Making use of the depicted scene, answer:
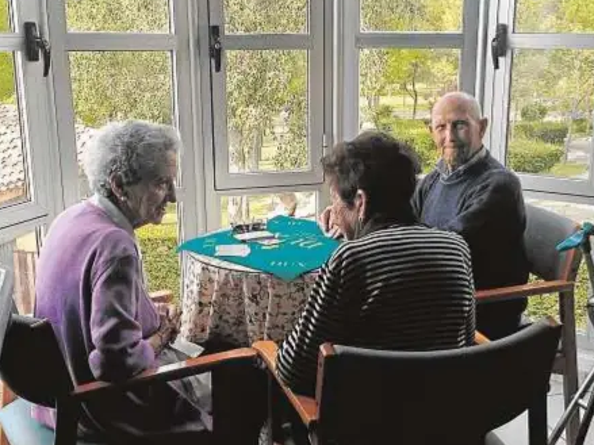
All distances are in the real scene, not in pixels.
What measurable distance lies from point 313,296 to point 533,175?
181 cm

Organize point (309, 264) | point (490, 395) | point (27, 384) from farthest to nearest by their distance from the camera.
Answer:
point (309, 264), point (27, 384), point (490, 395)

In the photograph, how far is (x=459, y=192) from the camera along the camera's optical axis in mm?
2521

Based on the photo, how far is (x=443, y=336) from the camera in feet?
5.06

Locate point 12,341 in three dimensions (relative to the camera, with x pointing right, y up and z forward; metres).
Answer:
(-0.56, -0.24, 1.48)

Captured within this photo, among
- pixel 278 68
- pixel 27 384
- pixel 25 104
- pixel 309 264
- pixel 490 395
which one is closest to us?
pixel 490 395

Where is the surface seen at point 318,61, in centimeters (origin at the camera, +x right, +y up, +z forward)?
(9, 69, 313)

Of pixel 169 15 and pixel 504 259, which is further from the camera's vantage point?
pixel 169 15

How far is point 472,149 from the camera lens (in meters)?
2.54

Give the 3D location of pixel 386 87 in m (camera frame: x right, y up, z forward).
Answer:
(0.40, 0.60, 3.23)

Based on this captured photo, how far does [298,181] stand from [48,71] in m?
1.12

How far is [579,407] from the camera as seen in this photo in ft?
6.99

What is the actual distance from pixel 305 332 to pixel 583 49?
193cm

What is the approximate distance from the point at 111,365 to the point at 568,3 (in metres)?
2.26

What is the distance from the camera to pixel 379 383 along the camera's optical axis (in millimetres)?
1270

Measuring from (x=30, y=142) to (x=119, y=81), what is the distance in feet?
1.47

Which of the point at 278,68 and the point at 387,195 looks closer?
the point at 387,195

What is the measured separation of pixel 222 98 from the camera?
305cm

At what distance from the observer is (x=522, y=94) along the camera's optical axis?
3.05m

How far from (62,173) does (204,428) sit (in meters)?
1.35

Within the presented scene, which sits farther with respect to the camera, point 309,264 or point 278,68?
point 278,68

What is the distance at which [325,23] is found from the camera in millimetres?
3108

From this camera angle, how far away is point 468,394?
1.32m
